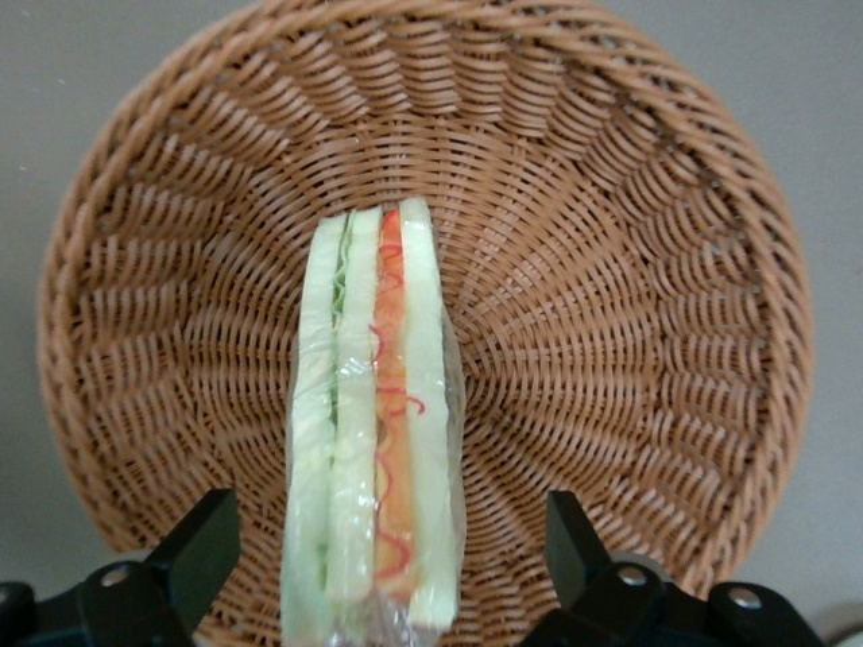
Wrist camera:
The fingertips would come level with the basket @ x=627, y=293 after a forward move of 7.7 cm.
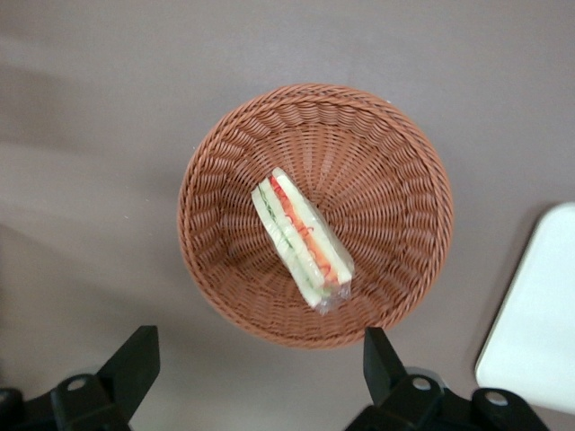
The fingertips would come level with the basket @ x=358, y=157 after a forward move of 24.6 cm.
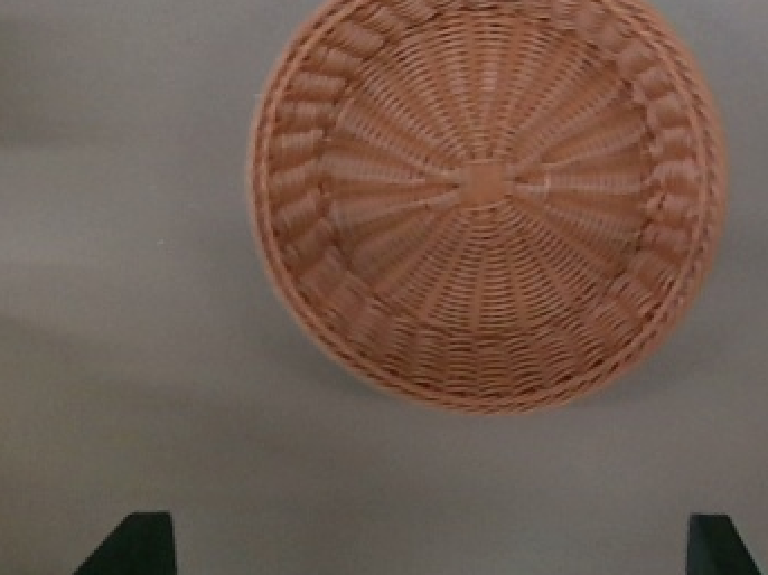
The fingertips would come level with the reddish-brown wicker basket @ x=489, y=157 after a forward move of 41.9 cm.
